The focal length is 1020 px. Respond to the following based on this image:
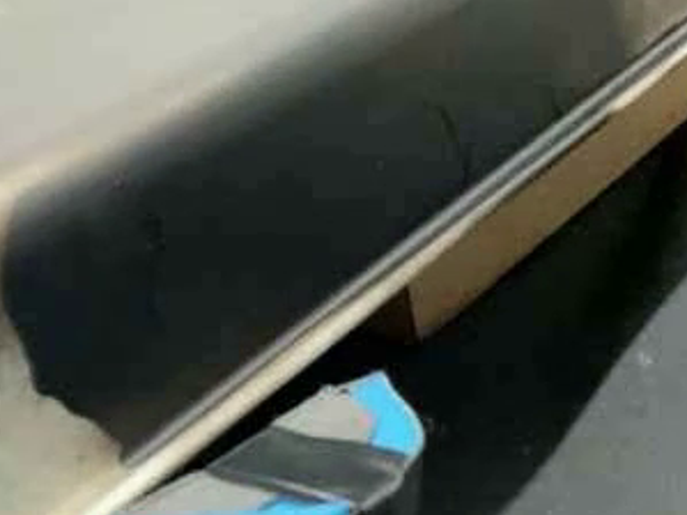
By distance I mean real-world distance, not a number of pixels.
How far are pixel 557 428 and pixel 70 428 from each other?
13.6 cm

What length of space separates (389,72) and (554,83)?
0.05 meters

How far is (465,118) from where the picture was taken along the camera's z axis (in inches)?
7.68

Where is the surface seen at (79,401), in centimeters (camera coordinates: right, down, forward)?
(-3.6, 2.0, 13.8)

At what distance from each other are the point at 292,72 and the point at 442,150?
3.8 cm

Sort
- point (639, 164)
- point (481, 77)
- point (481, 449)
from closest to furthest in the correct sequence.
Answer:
point (481, 77) → point (481, 449) → point (639, 164)

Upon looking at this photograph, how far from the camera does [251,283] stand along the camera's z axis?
159 mm

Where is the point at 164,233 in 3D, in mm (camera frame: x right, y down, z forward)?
(-26, -4, 146)

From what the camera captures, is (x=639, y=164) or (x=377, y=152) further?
(x=639, y=164)

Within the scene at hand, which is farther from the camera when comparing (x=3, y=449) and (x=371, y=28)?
(x=371, y=28)

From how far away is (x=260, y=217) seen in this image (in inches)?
6.27

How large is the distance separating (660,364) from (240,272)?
0.442ft

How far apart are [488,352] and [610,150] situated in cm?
8.8

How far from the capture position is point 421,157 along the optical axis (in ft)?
0.61

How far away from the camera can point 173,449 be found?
0.484 ft

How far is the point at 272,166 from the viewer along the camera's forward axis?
0.16m

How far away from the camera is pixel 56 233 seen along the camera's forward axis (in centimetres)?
13.3

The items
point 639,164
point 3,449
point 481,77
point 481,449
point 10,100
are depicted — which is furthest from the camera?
point 639,164

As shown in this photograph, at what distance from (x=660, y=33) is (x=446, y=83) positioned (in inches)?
3.04

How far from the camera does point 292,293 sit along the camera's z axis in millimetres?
166

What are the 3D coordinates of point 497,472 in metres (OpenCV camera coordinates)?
(0.034, 0.048, 0.233)

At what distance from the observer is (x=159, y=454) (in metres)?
0.15

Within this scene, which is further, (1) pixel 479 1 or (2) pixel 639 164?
(2) pixel 639 164
